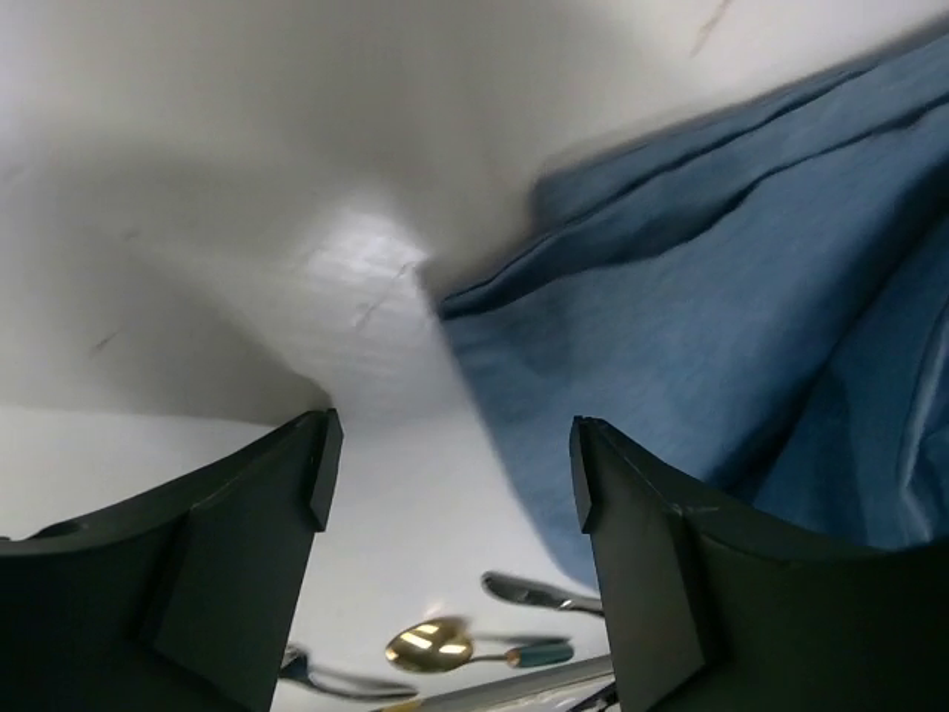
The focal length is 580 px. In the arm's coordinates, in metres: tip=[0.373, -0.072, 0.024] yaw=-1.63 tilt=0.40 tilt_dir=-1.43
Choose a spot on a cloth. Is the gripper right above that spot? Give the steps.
Cloth: at (703, 263)
Going straight down, the gripper lands at: (436, 396)
Offset right in the picture ~ 0.070 m
Offset up in the picture ~ 0.030 m
Picture right, in the arm's axes = (cos(yaw), sin(yaw)) = (cos(-1.63), sin(-1.63)) = (-0.059, -0.998)
Picture up, in the arm's axes = (-sin(yaw), cos(yaw)) = (0.998, -0.059)
Move = offset right * picture right + offset up * picture up = 0.070 * (-0.059, -0.998) + 0.030 * (0.998, -0.059) = (0.026, -0.072) m
Target = tip + move = (0.373, -0.072) + (0.026, -0.072) = (0.399, -0.144) m
Distance to move = sqrt(0.026**2 + (-0.072)**2) = 0.077 m
Lined up (within 0.02 m)? 0.077 >= 0.02, so no
